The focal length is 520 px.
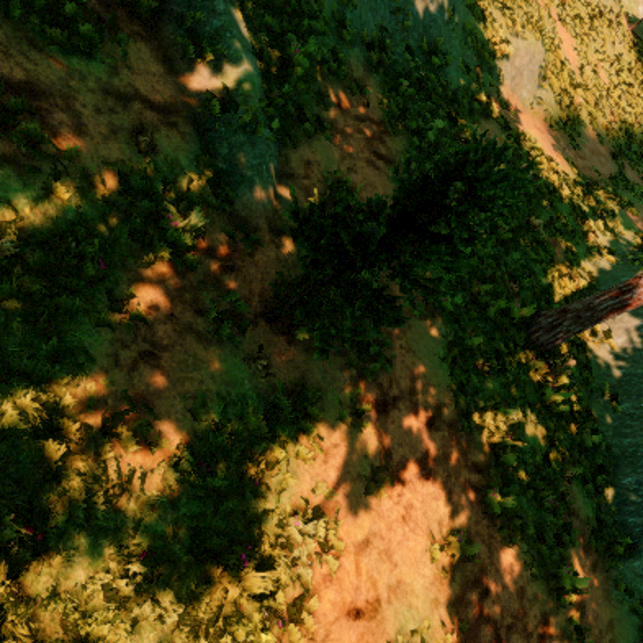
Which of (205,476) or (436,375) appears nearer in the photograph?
(205,476)

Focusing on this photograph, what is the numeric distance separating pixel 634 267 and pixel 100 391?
16.1 m

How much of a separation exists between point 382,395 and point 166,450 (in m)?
4.21

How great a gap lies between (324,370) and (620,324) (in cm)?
1053

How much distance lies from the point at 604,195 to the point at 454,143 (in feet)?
24.1

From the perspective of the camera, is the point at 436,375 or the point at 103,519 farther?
the point at 436,375

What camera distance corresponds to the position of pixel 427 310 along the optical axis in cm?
1071

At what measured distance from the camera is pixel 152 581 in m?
4.68

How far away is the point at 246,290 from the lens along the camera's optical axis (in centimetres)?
740

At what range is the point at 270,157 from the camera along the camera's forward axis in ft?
26.9

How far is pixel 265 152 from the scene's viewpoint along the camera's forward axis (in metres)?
8.10

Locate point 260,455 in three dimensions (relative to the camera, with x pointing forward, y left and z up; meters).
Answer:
(6.32, 0.77, -1.68)

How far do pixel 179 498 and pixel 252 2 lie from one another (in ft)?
27.3

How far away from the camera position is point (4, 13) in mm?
5728

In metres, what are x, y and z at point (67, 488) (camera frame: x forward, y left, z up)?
(4.46, 2.35, -1.55)

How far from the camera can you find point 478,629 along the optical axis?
822cm

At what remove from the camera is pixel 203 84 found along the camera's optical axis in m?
7.96

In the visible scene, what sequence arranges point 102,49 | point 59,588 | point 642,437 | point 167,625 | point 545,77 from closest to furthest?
point 59,588, point 167,625, point 102,49, point 642,437, point 545,77

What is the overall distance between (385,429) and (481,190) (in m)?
4.34

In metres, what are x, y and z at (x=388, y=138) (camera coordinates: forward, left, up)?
(12.52, -1.40, 4.04)

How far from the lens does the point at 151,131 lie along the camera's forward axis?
6.70 meters

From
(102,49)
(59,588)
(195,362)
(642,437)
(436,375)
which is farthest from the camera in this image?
(642,437)

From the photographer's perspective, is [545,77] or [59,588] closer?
[59,588]
